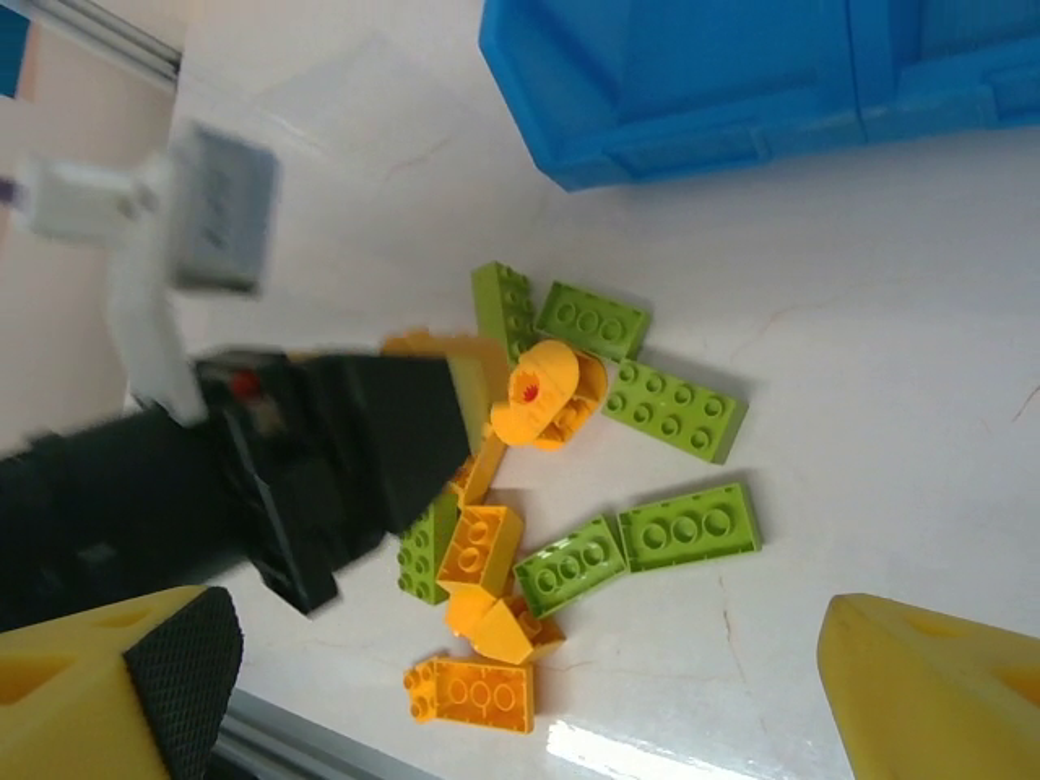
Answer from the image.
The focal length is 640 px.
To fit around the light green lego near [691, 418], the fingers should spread 3 cm.
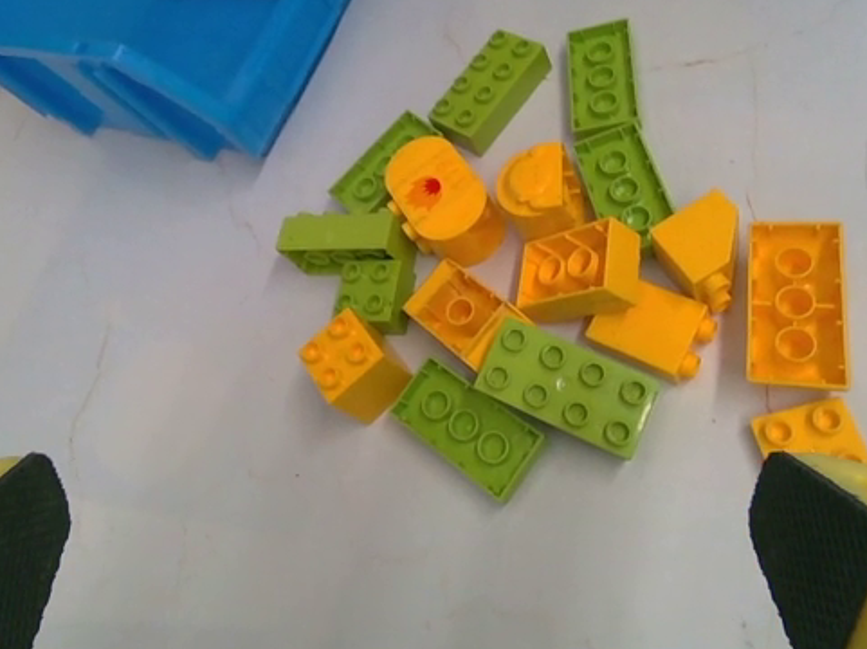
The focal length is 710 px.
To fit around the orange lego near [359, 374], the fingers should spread 5 cm.
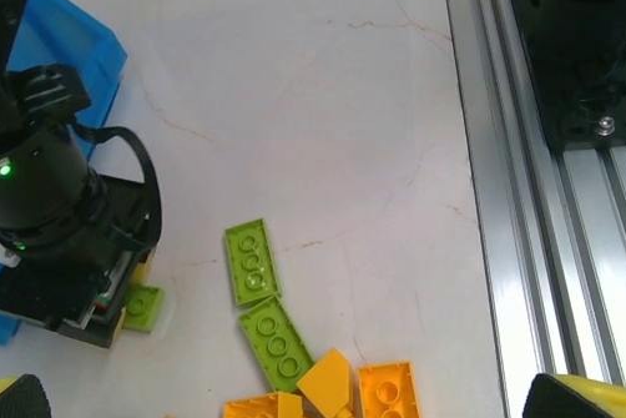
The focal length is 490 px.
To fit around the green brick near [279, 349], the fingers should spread 3 cm.
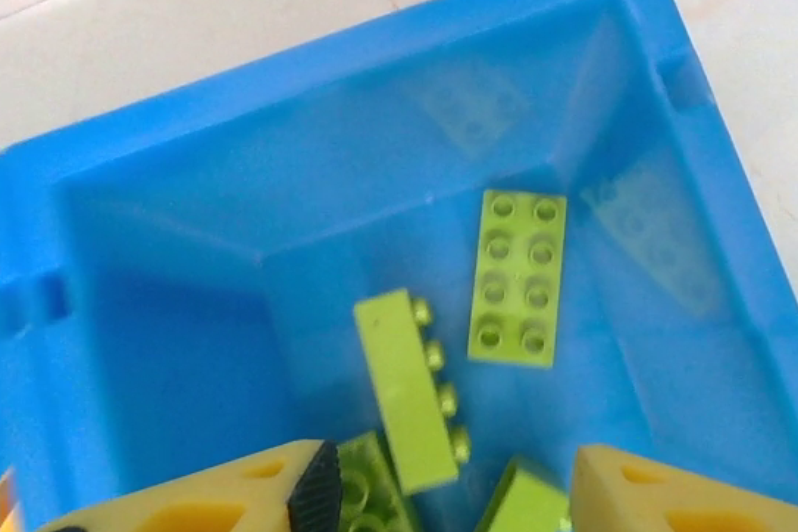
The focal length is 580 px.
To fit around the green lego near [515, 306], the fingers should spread 3 cm.
